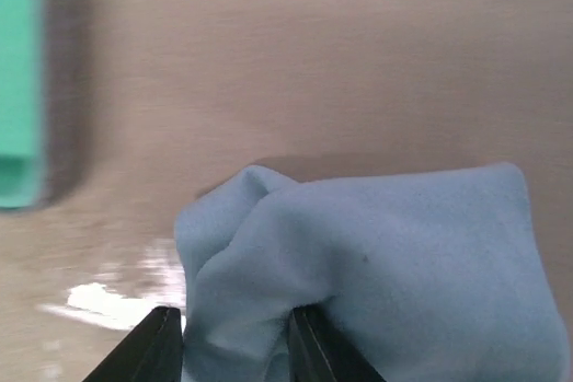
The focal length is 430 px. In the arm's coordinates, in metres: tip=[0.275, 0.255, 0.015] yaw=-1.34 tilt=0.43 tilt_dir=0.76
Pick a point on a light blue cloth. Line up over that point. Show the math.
Light blue cloth: pixel (422, 264)
Where the gripper would land: (236, 331)
Gap right in the image: about 0.037 m
Gap up in the image: about 0.020 m
Image right, in the arm's axes = (cos(yaw), sin(yaw)) = (cos(-1.34), sin(-1.34)) = (0.229, -0.973)
Image up, in the arm's axes = (-sin(yaw), cos(yaw)) = (0.973, 0.229)
Move = gap right * image right + gap up * image up = 0.037 * (0.229, -0.973) + 0.020 * (0.973, 0.229) = (0.028, -0.031) m
New position = tip + move = (0.275, 0.255) + (0.028, -0.031) = (0.303, 0.224) m
Length of the move = sqrt(0.028^2 + (-0.031)^2) = 0.042 m
Lined up to begin with (within 0.02 m)? 0.042 >= 0.02, so no
